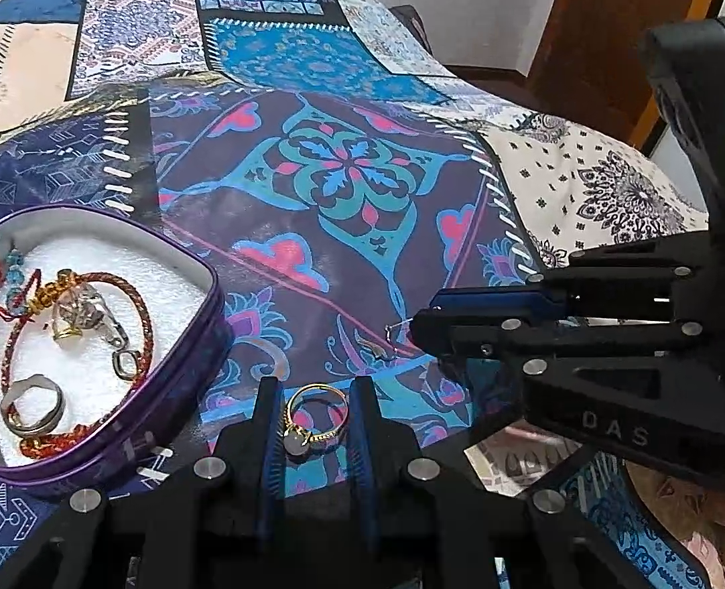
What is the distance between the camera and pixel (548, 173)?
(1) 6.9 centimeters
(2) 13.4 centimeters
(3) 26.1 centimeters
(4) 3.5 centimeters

(3)

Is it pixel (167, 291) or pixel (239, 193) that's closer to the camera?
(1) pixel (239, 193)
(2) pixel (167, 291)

(2)

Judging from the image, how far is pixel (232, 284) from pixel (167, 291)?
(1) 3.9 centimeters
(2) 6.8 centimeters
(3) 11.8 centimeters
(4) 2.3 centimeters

(1)

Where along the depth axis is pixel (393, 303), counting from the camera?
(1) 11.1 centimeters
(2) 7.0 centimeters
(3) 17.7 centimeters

(3)

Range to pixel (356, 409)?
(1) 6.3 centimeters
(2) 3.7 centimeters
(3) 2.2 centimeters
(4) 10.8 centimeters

(4)

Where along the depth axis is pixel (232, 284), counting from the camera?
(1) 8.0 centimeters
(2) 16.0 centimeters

(2)

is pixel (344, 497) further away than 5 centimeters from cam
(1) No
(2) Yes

(2)

